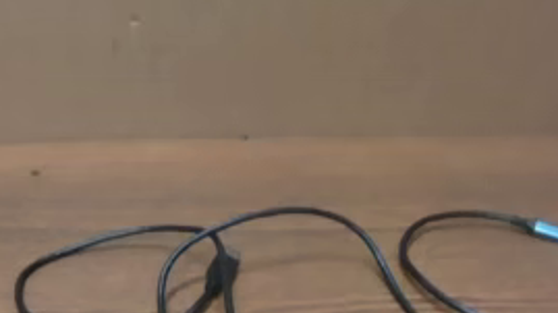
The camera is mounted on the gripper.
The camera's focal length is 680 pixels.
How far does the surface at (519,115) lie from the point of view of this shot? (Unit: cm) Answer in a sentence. The depth of the surface at (519,115) is 69.0cm.
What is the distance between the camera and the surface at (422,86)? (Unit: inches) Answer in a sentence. The distance from the camera to the surface at (422,86) is 25.9in.
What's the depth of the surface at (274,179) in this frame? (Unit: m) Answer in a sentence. The z-distance from the camera to the surface at (274,179) is 0.569m.
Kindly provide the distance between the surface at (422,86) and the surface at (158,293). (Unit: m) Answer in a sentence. The direct distance between the surface at (422,86) and the surface at (158,293) works out to 0.358m.
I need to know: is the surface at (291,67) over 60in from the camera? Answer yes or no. no
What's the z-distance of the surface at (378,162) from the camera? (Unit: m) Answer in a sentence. From where the picture was taken, the surface at (378,162) is about 0.614m away.
